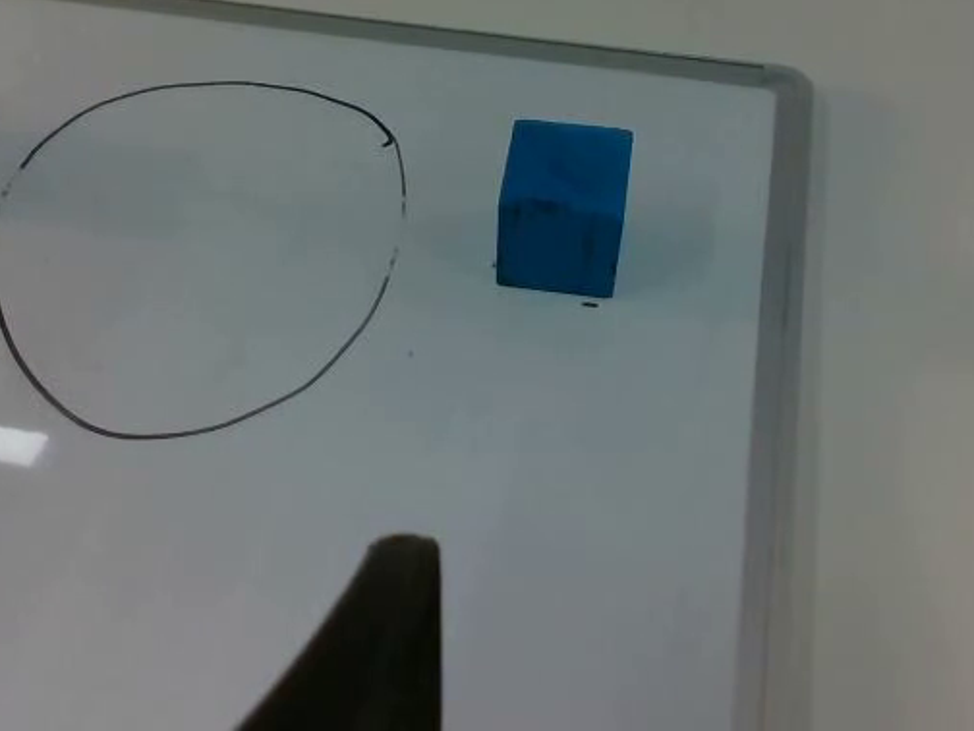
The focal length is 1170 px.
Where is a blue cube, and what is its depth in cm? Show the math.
Location: (563, 205)
Opposite edges: (550, 291), (573, 124)
Apparent size = sqrt((573 - 550)^2 + (291 - 124)^2) = 169 px
True size ≈ 6.8 cm
Depth = focal length * true size / apparent size = 1170 * 6.8 / 169 = 47.1 cm
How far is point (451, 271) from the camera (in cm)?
49.4
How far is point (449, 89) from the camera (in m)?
0.570
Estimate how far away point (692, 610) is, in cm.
39.4
